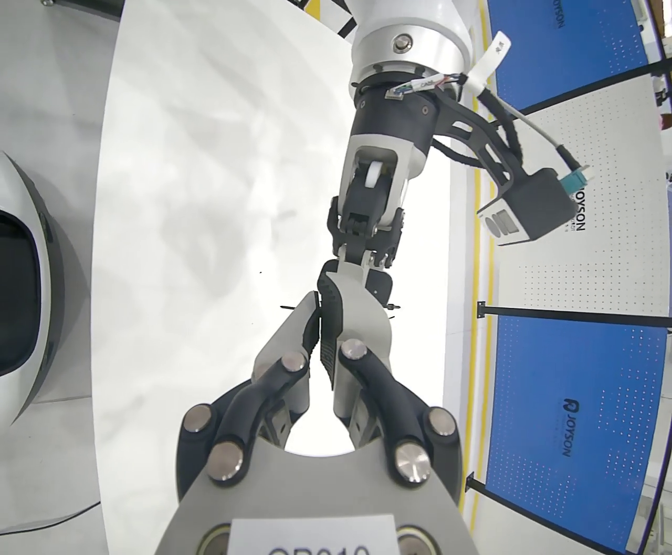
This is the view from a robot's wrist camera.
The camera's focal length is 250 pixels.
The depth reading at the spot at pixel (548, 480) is 124.7 cm.
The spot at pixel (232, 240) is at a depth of 28.8 cm.
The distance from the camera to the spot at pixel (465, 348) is 151.6 cm.
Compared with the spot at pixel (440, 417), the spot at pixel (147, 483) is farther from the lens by 16.4 cm.
